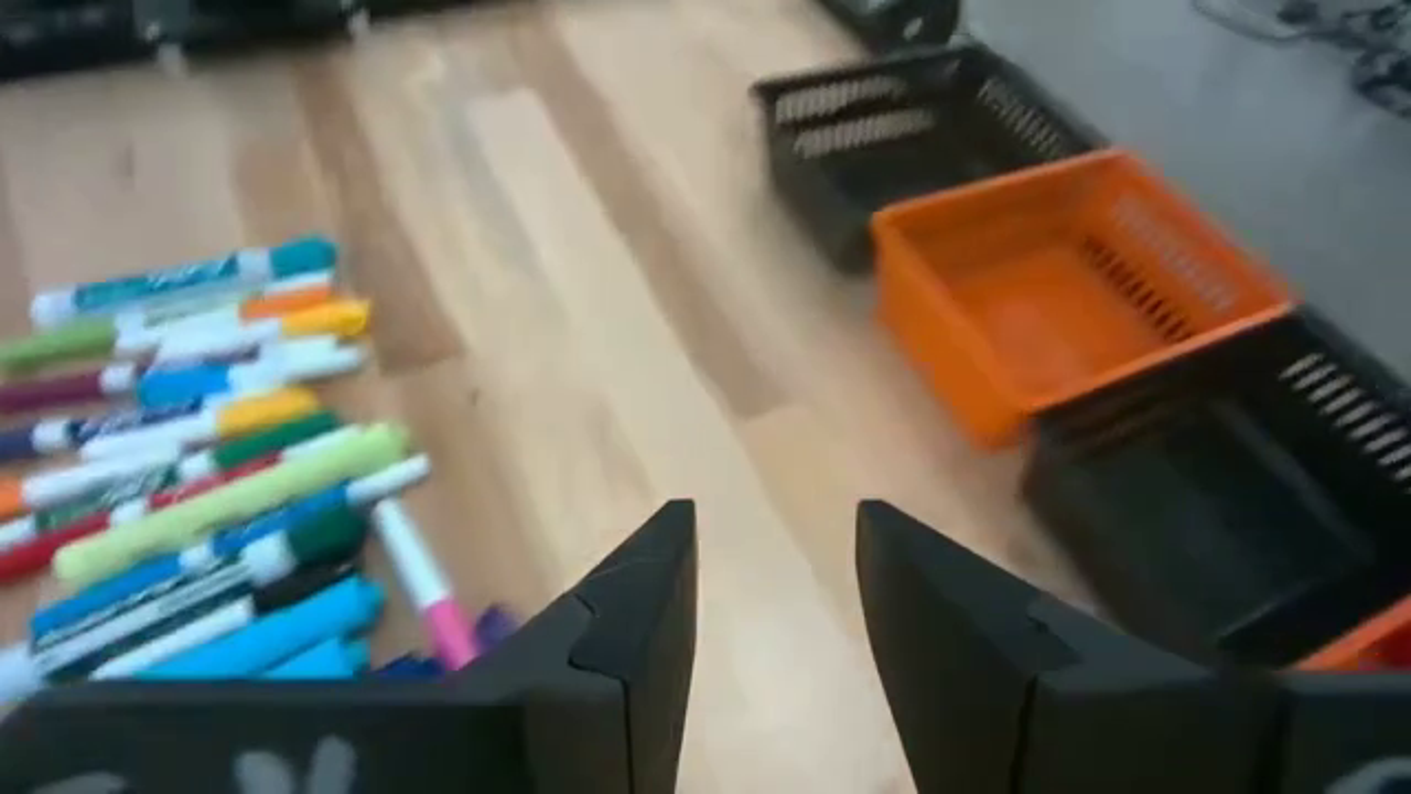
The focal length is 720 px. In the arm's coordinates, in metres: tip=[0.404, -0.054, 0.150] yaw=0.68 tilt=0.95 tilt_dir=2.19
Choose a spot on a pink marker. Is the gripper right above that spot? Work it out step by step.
Pink marker: at (424, 581)
Spot straight below the gripper: (695, 721)
Offset right in the picture ≈ -0.100 m
Offset up in the picture ≈ 0.043 m
Picture right, in the arm's axes = (cos(yaw), sin(yaw)) = (cos(0.68), sin(0.68)) = (0.778, 0.629)
Picture up, in the arm's axes = (-sin(yaw), cos(yaw)) = (-0.629, 0.778)
Move = offset right × picture right + offset up × picture up = -0.100 × (0.778, 0.629) + 0.043 × (-0.629, 0.778) = (-0.105, -0.029) m
Goal = tip + move = (0.404, -0.054) + (-0.105, -0.029) = (0.299, -0.083) m
Distance to move = √((-0.105)² + (-0.029)²) = 0.109 m
Lined up (within 0.02 m)? 0.109 ≥ 0.02, so no
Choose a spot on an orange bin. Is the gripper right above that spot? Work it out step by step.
Orange bin: at (1061, 276)
Spot straight below the gripper: (695, 721)
Offset right in the picture ≈ 0.191 m
Offset up in the picture ≈ 0.221 m
Picture right, in the arm's axes = (cos(yaw), sin(yaw)) = (cos(0.68), sin(0.68)) = (0.778, 0.629)
Picture up, in the arm's axes = (-sin(yaw), cos(yaw)) = (-0.629, 0.778)
Move = offset right × picture right + offset up × picture up = 0.191 × (0.778, 0.629) + 0.221 × (-0.629, 0.778) = (0.010, 0.292) m
Goal = tip + move = (0.404, -0.054) + (0.010, 0.292) = (0.414, 0.238) m
Distance to move = √(0.010² + 0.292²) = 0.292 m
Lined up (within 0.02 m)? 0.292 ≥ 0.02, so no
